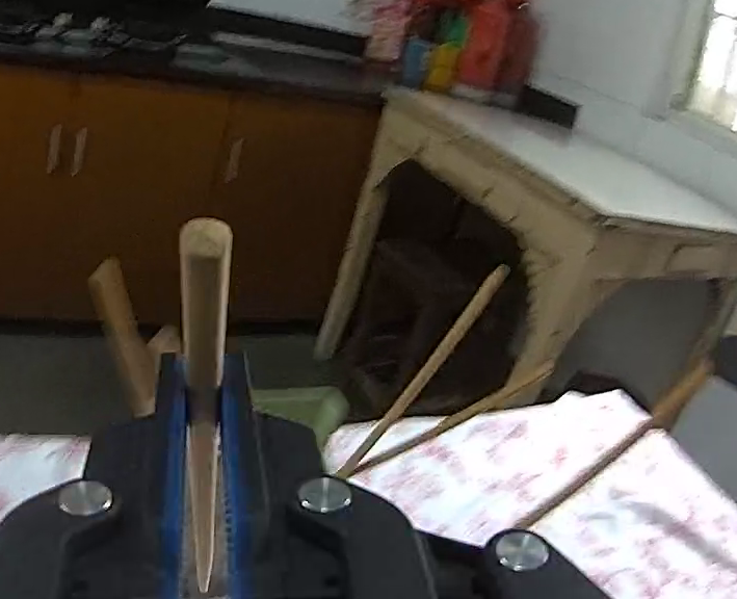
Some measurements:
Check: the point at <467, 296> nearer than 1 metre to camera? nope
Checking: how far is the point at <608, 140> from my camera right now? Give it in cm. approximately 185.7 centimetres
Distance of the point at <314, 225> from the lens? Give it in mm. approximately 1695 millimetres
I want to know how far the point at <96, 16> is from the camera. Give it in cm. approximately 138.3 centimetres
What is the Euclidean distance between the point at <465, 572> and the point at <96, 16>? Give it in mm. approximately 1651 millimetres
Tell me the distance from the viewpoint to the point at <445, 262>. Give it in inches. approximately 61.3 inches
